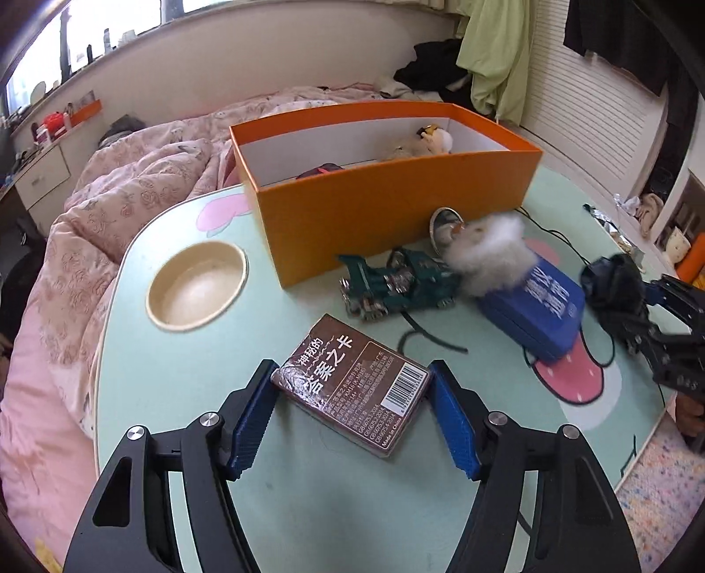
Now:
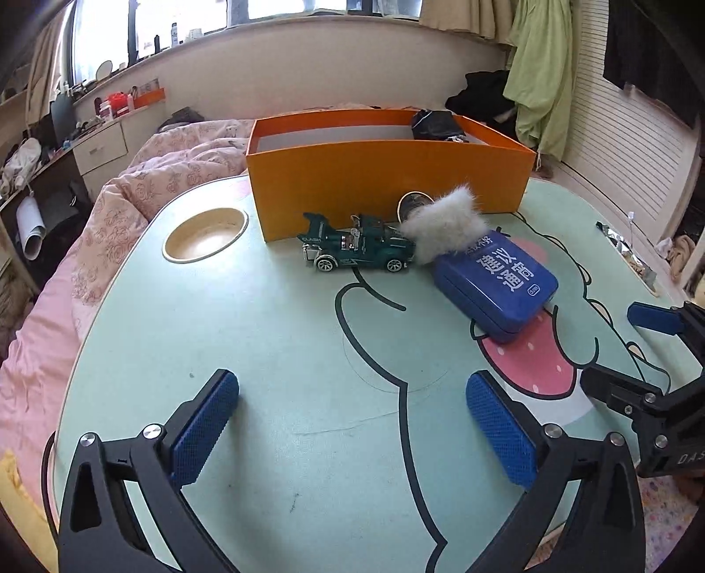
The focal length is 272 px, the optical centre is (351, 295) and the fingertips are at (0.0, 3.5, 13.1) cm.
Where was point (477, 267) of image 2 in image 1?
[527, 296]
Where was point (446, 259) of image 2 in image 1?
[500, 293]
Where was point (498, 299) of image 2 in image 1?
[550, 329]
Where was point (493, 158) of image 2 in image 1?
[510, 162]
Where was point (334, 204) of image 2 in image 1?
[360, 234]
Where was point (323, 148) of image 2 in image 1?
[349, 175]
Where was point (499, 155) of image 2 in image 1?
[516, 159]
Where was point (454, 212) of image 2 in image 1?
[513, 251]
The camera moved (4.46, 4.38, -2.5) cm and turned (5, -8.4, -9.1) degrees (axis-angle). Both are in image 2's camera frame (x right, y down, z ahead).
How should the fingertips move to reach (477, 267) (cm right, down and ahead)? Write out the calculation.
In image 1: (527, 296)
Lens distortion: too large to triangulate
Depth ~ 13.7 cm
Right of the camera ~ 6.9 cm
Down from the camera ~ -1.6 cm
Offset = (right, down, depth) - fingertips = (6.9, -1.6, 13.7) - (0.0, 3.5, 13.1) = (6.9, -5.1, 0.6) cm
Between the fingers? no
